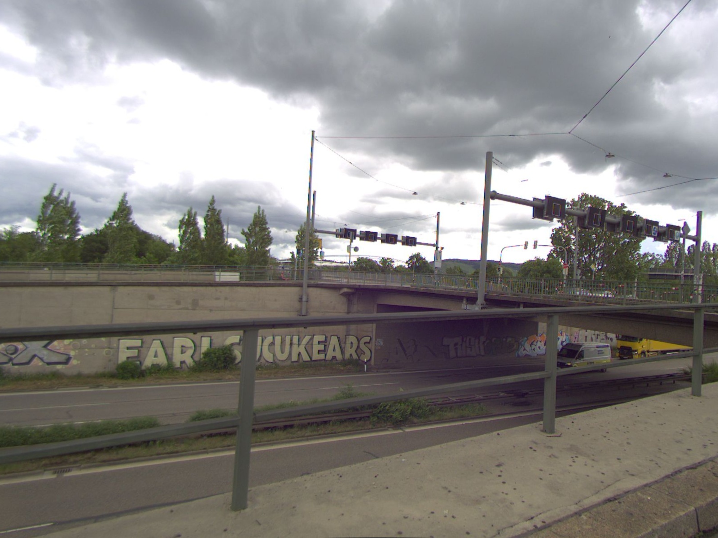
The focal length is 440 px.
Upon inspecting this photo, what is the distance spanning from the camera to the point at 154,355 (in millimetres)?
30775

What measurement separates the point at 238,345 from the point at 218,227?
62.6 ft

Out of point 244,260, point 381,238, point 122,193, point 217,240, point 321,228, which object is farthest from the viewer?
point 381,238

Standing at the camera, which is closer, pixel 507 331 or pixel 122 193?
pixel 122 193

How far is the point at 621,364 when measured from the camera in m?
42.5

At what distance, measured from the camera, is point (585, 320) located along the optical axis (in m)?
20.7

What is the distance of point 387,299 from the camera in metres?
36.5

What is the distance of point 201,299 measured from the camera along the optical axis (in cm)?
3221

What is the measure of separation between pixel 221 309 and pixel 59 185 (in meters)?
18.6

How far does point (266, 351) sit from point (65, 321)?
12937 millimetres

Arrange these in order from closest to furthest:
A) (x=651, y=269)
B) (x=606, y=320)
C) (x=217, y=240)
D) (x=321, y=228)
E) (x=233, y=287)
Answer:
1. (x=606, y=320)
2. (x=233, y=287)
3. (x=217, y=240)
4. (x=321, y=228)
5. (x=651, y=269)

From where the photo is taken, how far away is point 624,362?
1747 inches

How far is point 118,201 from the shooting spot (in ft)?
131

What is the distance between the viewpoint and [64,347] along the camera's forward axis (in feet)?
93.6

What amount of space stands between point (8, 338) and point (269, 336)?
51.4 ft

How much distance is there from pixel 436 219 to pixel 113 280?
146ft

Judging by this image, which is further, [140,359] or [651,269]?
[651,269]

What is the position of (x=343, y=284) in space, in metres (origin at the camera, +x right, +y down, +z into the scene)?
(-1.20, 1.26, 36.28)

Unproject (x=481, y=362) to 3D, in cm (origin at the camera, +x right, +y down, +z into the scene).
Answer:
(1143, 837, 4063)

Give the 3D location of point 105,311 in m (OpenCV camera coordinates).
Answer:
(-16.40, 2.69, 29.49)

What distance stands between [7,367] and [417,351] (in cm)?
2951

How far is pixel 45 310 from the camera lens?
92.1ft
